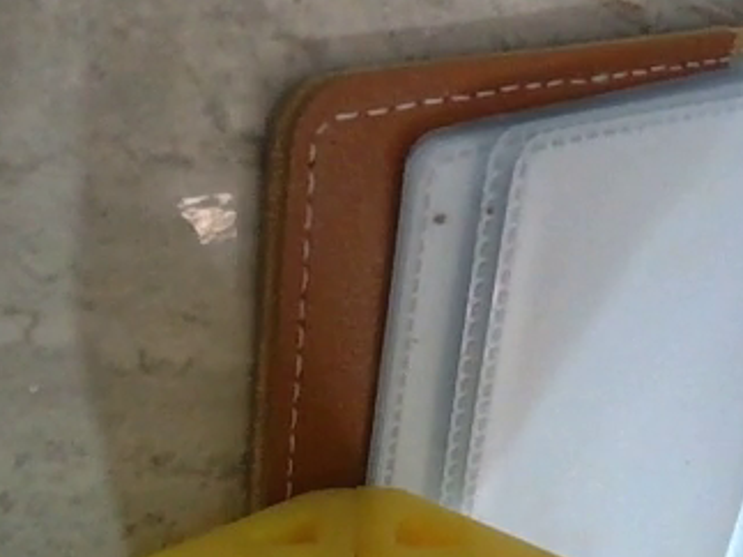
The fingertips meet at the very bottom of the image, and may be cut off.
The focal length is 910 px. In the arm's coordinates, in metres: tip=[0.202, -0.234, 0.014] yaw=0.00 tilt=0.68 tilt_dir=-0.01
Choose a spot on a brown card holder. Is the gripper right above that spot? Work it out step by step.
Brown card holder: at (346, 130)
Spot straight below the gripper: (322, 512)
Offset right in the picture: about -0.001 m
Offset up in the picture: about 0.046 m
Picture right, in the arm's axes = (cos(yaw), sin(yaw)) = (cos(0.00), sin(0.00)) = (1.000, 0.000)
Picture up, in the arm's axes = (-sin(yaw), cos(yaw)) = (0.000, 1.000)
Move = offset right * picture right + offset up * picture up = -0.001 * (1.000, 0.000) + 0.046 * (0.000, 1.000) = (-0.001, 0.046) m
Target = tip + move = (0.202, -0.234) + (-0.001, 0.046) = (0.201, -0.188) m
Distance to move = sqrt((-0.001)^2 + 0.046^2) = 0.046 m
Lined up (within 0.02 m)? 0.046 >= 0.02, so no
